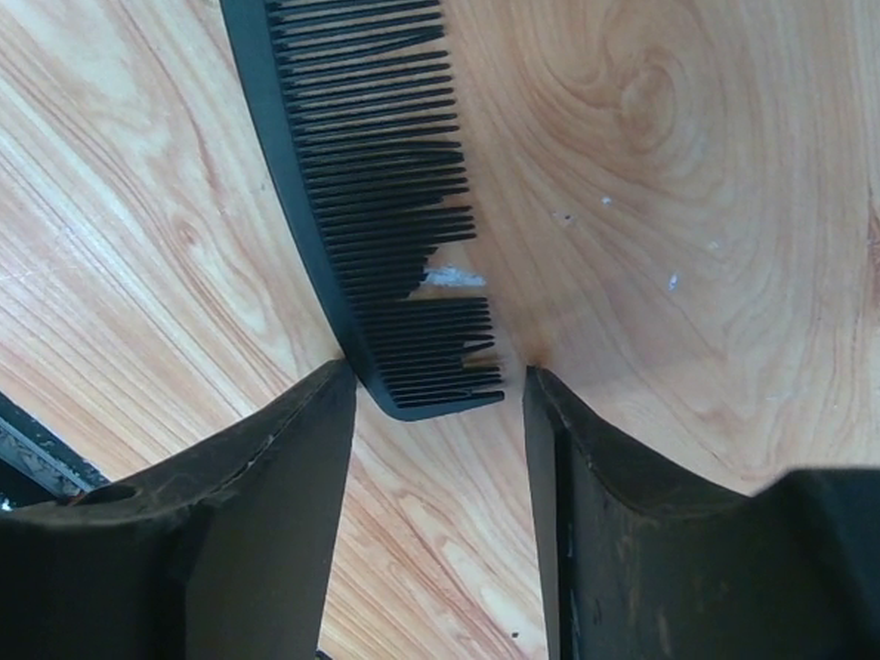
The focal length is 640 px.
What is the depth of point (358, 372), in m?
0.147
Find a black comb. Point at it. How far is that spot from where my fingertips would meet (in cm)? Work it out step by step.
Where the fingertips would meet: at (435, 378), depth ≈ 14.9 cm
Black comb: at (334, 22), depth ≈ 10.4 cm
Forward = object depth − fingertip depth = 10.4 − 14.9 = -4.5 cm
Right of the fingertips ≈ -1.5 cm
Down from the fingertips ≈ -6.4 cm
Total distance = √(forward² + right² + down²) = √((-4.5)² + (-1.5)² + (-6.4)²) = 8.0 cm
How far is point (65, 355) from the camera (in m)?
0.150
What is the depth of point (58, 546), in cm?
4.5
